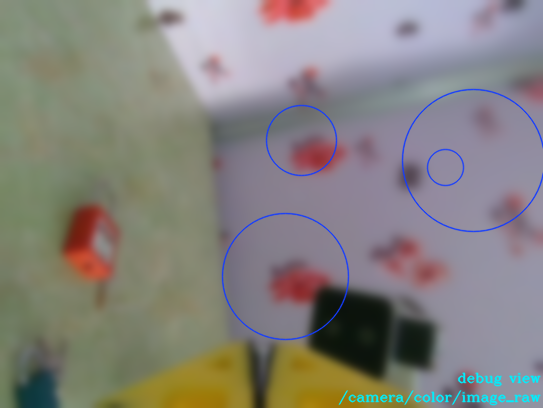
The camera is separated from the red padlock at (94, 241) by 0.306 m.
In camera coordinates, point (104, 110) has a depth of 0.408 m.
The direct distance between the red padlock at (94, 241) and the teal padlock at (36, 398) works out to 0.113 m.
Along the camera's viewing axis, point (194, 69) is 0.757 m out.
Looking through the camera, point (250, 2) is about 0.642 m away.
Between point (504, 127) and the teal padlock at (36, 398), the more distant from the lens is point (504, 127).
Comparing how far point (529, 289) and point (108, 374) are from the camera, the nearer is point (108, 374).
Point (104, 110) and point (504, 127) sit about 0.775 m from each other.
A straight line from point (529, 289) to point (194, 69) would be 0.720 m long.
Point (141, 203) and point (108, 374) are 0.191 m apart.
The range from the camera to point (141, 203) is 0.458 m.
